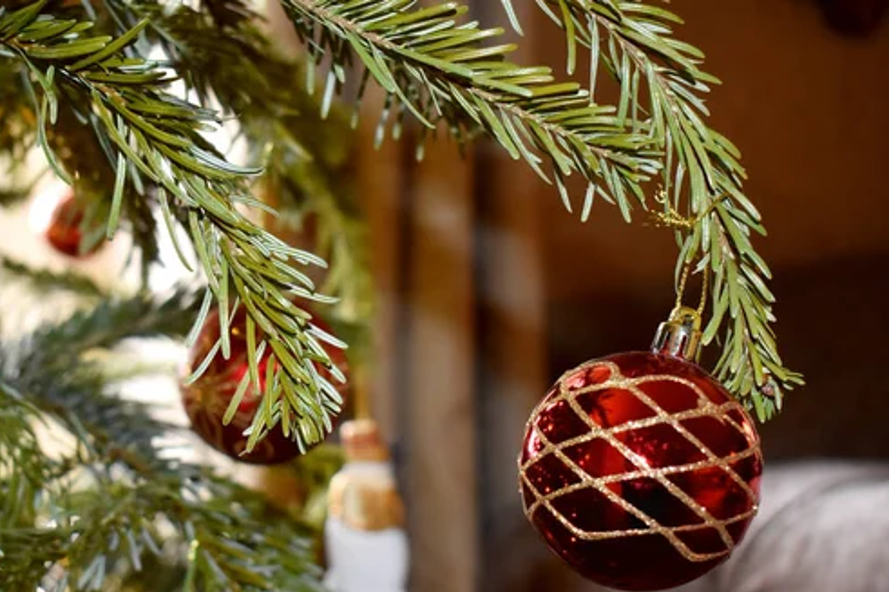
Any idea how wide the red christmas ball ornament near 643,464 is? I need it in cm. 6.4 cm
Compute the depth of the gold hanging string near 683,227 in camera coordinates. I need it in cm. 46.0 cm
